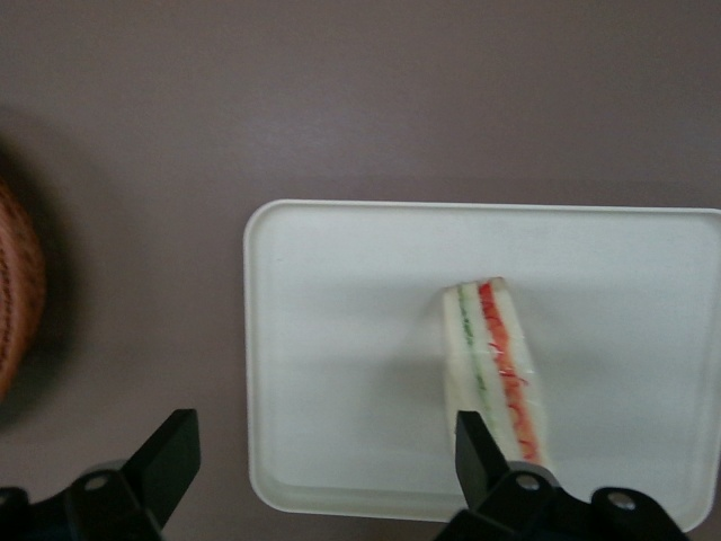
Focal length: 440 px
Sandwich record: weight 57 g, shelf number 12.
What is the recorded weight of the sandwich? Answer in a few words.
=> 57 g
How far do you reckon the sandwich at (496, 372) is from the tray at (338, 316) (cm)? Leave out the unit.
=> 13.0
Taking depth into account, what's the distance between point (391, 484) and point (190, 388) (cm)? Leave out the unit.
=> 19.2
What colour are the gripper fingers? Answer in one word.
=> Black
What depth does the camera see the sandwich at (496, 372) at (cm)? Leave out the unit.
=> 29.8
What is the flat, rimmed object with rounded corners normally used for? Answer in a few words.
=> Holding or carrying items
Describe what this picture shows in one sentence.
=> A layered sandwich wedge lies on a pale tray on a grey-brown surface, with black gripper fingers at the bottom and part of a brown, textured object at the left edge.
